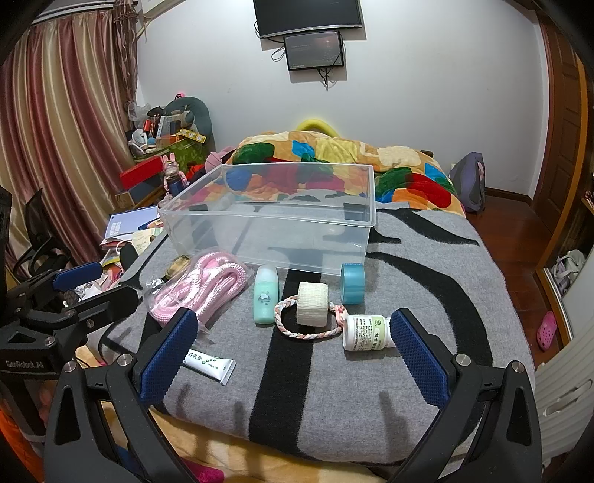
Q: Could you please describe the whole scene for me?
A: Two black robot grippers with blue pads reach over a grey and black cloth holding a clear plastic bin and several small items. Behind them are a colourful quilt, striped curtains and a pale wall with screens mounted on it. A wooden door and a dark reddish floor can be seen on the right.
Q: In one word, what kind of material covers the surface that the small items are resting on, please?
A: Fabric
Q: Judging by depth only, is the white pill bottle near [367, 332] nearer to the viewer than the blue roll near [352, 282]?
A: Yes
Q: What's the distance from my viewpoint to the colourful quilt near [337, 150]?
A: Depth: 846 mm.
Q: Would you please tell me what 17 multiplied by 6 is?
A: 17 multiplied by 6 is 102.
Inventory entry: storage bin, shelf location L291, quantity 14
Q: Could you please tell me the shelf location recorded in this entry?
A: The shelf location recorded is L291.
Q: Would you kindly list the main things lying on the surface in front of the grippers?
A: There is a clear plastic bin, a bundle of pink cord, a mint-green bottle, a white roll, a blue roll, a braided rope loop, a white bottle with a green label and a white squeeze tube.
Q: Compute the depth of the white ointment tube near [209, 363] in camera coordinates.
A: I'd estimate 167 mm.
Q: Of the beige tape roll near [312, 303] and the mint bottle near [265, 299], which one is farther from the camera?
A: Probably the mint bottle.
